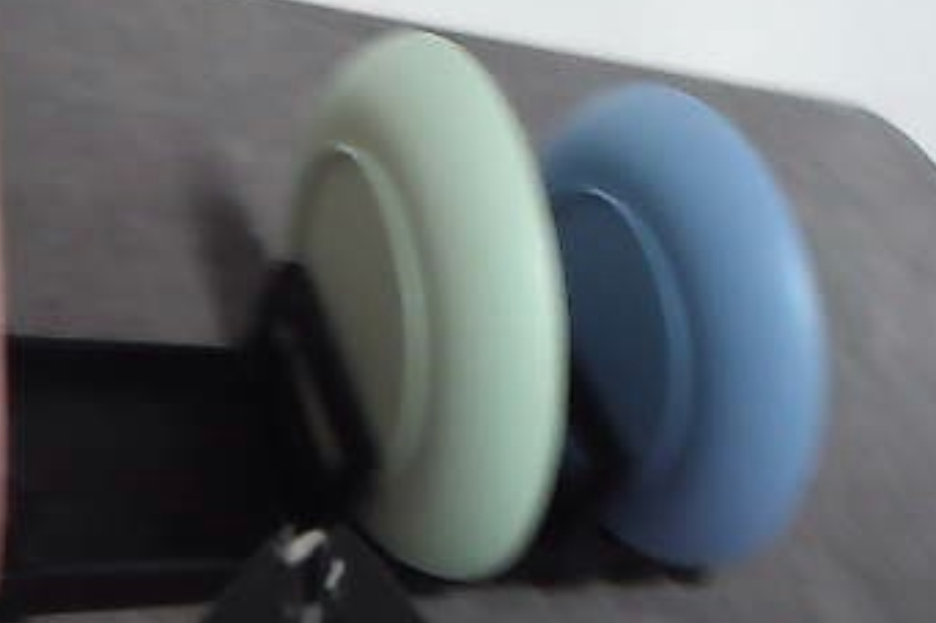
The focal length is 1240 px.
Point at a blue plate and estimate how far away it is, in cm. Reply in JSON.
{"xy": [690, 278], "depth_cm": 43.0}
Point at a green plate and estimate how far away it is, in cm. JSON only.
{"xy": [421, 229], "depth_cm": 38.4}
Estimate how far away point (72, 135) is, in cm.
62.7
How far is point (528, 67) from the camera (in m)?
0.90
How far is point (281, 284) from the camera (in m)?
0.50
